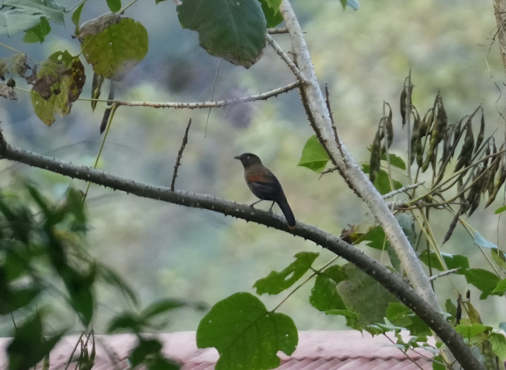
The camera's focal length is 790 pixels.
[request] depth from camera for the dried seed pod at pixel (431, 146)
[reply] approx. 185 cm
[request] Give the depth of the green leaf at pixel (57, 86) relative to the camera.
[reply] approx. 143 cm
[request] what is distance of the bird to the camera
[reply] approx. 191 cm
[request] Give the depth of the thin twig at pixel (205, 103) relative to the camera.
[reply] approx. 153 cm
[request] How far would I have to move to get from the dried seed pod at pixel (431, 146) to the thin twig at pixel (205, 103) in a straight line?
[reply] approx. 60 cm
[request] Find the depth of the spot at (237, 47).
[reply] approx. 118 cm
[request] Could you work out the distance between the green leaf at pixel (57, 86) and the bird at pixel (265, 185)?
[reply] approx. 65 cm
[request] What depth would a depth sensor at the camera report for the spot at (102, 313)?
[reply] approx. 94 cm
